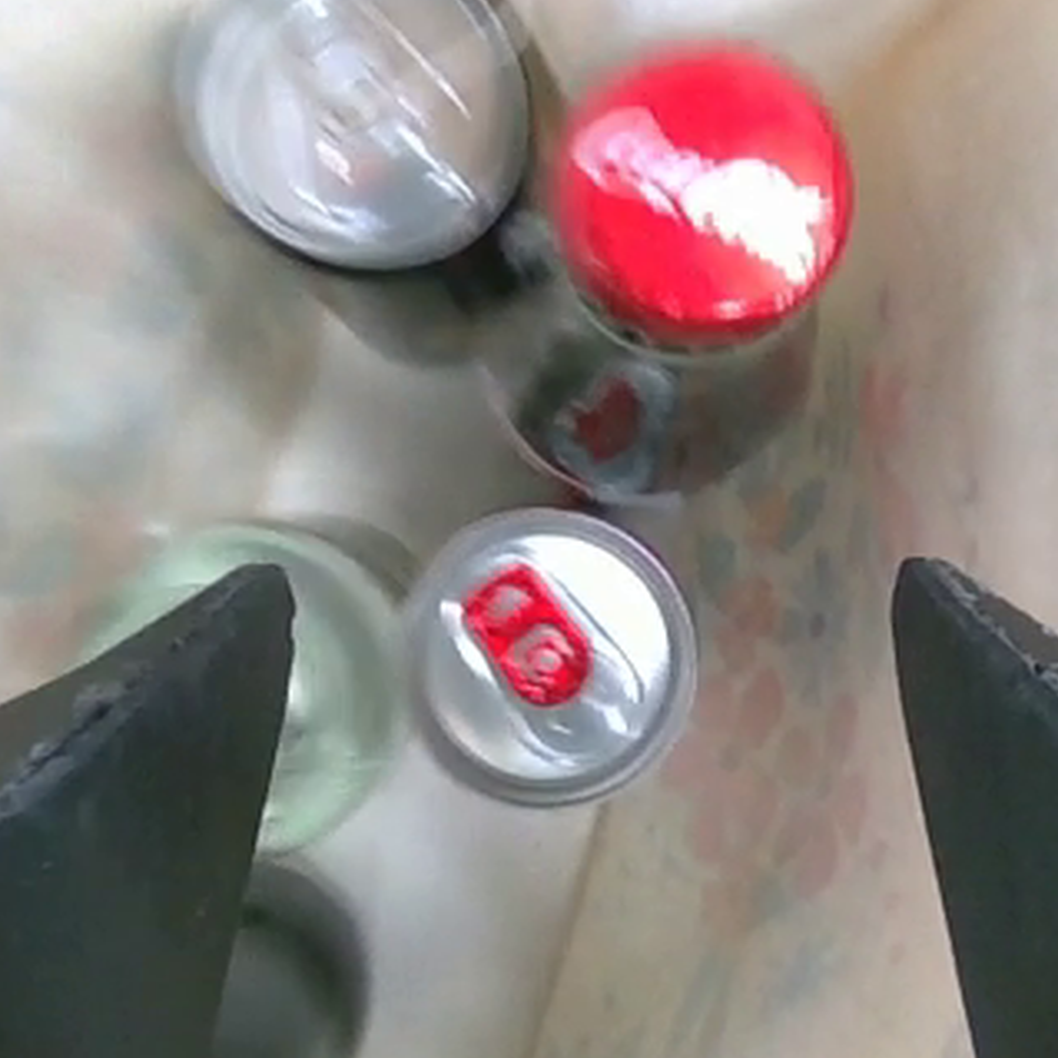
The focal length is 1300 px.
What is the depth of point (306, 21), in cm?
21.1
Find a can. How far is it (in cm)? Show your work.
Position in the image: (552, 638)
Endpoints: (535, 509), (572, 802)
Span in the image = sqrt((572 - 535)**2 + (802 - 509)**2) = 295 px
Actual span ~ 5.0 cm
Depth = focal length * actual span / span in the image = 1300 * 5.0 / 295 = 22.0 cm
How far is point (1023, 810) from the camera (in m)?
0.104
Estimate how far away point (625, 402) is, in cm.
18.7
